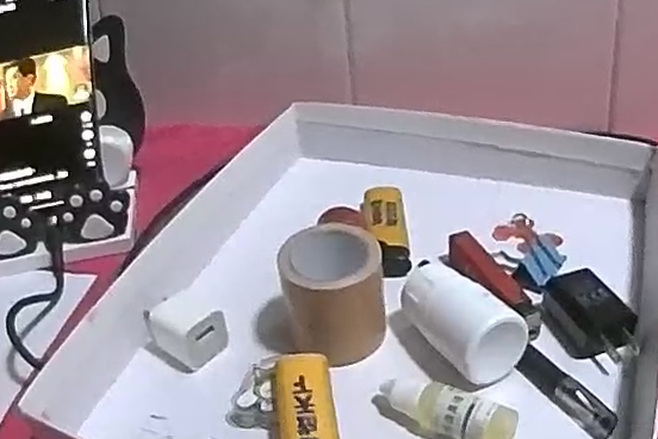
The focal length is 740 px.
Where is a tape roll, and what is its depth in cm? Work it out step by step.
Position in the image: (333, 300)
Edge pixels: (324, 224), (340, 365)
Span in the image = √((340 - 324)² + (365 - 224)²) = 142 px
Physical span ≈ 6.8 cm
Depth = focal length × physical span / span in the image = 740 × 6.8 / 142 = 35.4 cm
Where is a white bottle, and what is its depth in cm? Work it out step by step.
Position in the image: (464, 323)
Edge pixels: (414, 272), (514, 372)
Span in the image = √((514 - 414)² + (372 - 272)²) = 141 px
Physical span ≈ 6.6 cm
Depth = focal length × physical span / span in the image = 740 × 6.6 / 141 = 34.6 cm
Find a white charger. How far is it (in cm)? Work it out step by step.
Position in the image: (186, 332)
Edge pixels: (161, 302), (215, 356)
Span in the image = √((215 - 161)² + (356 - 302)²) = 76 px
Physical span ≈ 3.7 cm
Depth = focal length × physical span / span in the image = 740 × 3.7 / 76 = 36.0 cm
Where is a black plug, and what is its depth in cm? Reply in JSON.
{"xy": [589, 314], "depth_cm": 34.0}
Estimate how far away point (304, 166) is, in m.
0.503
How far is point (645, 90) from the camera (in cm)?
51.3
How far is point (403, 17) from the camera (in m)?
0.500
